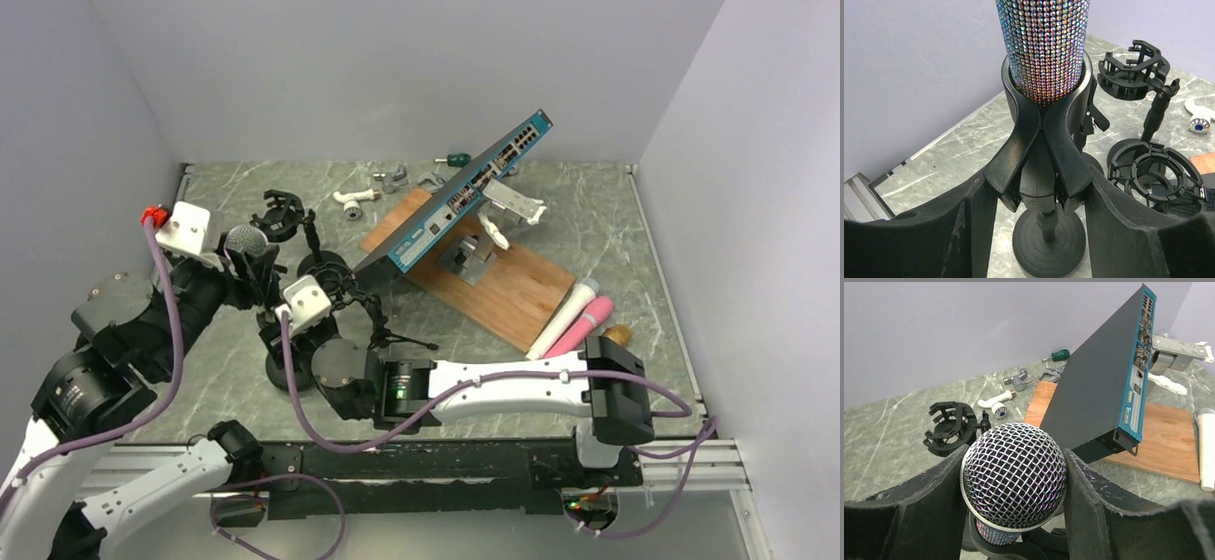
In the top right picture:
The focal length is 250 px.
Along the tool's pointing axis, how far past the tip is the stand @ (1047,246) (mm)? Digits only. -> 33
